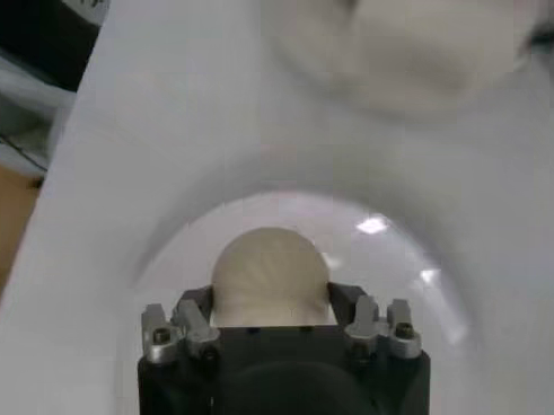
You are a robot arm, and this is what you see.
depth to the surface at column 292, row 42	370 millimetres
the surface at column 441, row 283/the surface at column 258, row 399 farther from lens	The surface at column 441, row 283
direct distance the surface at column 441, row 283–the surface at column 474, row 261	59 millimetres
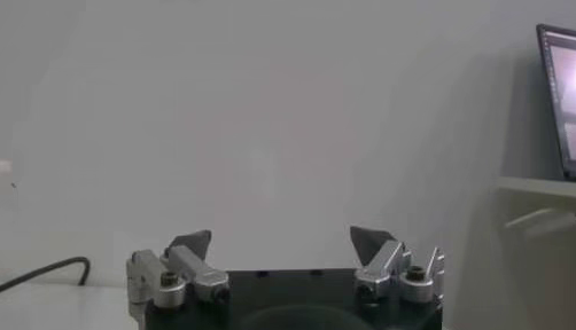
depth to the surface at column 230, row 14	524 millimetres
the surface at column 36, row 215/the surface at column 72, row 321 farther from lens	The surface at column 36, row 215
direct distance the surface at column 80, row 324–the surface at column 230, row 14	433 millimetres
